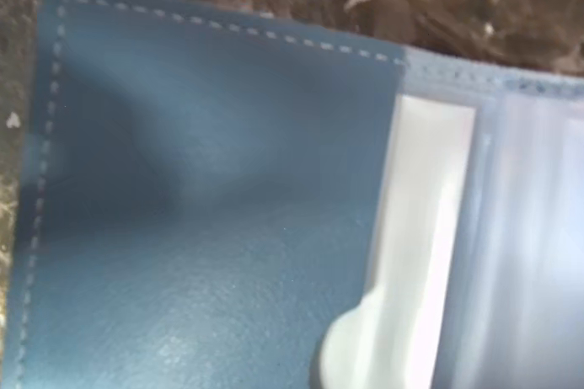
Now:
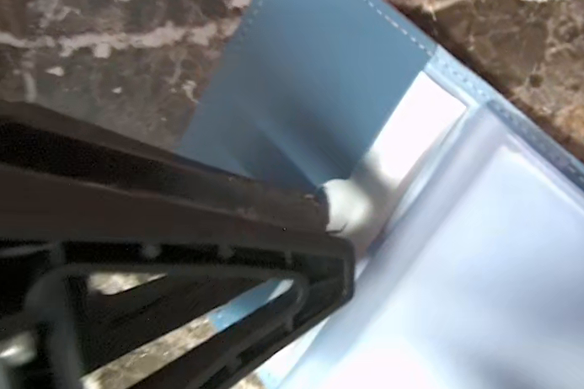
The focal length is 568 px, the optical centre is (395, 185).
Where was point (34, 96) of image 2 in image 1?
out of view
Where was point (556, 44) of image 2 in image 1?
out of view
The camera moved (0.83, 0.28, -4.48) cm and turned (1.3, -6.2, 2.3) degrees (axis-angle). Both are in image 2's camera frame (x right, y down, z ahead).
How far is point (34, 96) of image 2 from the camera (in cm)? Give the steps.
Match in image 1: out of view, so can't triangulate
Estimated depth: about 23.0 cm
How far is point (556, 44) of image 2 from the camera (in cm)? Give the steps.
Match in image 1: out of view, so can't triangulate
Estimated depth: about 13.6 cm
